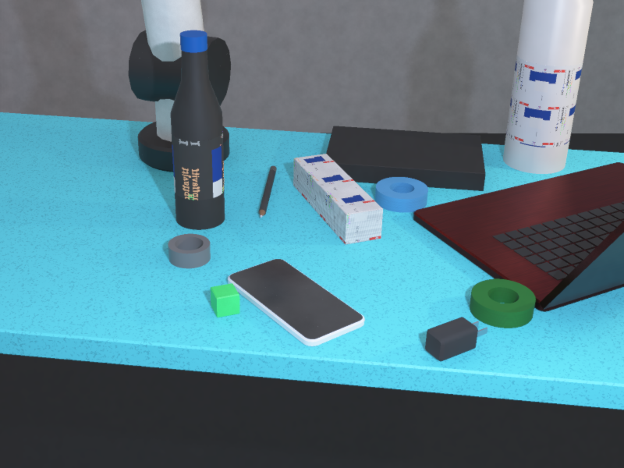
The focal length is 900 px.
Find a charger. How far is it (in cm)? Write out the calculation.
Position in the image: (452, 338)
Endpoints: (425, 348), (478, 329)
Span in the image = √((478 - 425)² + (348 - 329)²) = 56 px
Real span ≈ 5.4 cm
Depth = focal length × real span / span in the image = 900 × 5.4 / 56 = 86.8 cm
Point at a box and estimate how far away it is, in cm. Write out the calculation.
Position in the image: (409, 157)
Endpoints: (326, 152), (483, 163)
Span in the image = √((483 - 326)² + (163 - 152)²) = 157 px
Real span ≈ 21.4 cm
Depth = focal length × real span / span in the image = 900 × 21.4 / 157 = 122.7 cm
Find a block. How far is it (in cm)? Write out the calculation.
Position in the image: (225, 300)
Endpoints: (222, 284), (227, 315)
Span in the image = √((227 - 222)² + (315 - 284)²) = 31 px
Real span ≈ 3.2 cm
Depth = focal length × real span / span in the image = 900 × 3.2 / 31 = 92.9 cm
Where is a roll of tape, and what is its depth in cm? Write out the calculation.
Position in the image: (401, 194)
Endpoints: (375, 195), (427, 195)
Span in the image = 427 - 375 = 52 px
Real span ≈ 6.5 cm
Depth = focal length × real span / span in the image = 900 × 6.5 / 52 = 112.5 cm
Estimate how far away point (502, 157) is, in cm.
129.7
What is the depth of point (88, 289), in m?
0.953
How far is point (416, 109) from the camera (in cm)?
389.4
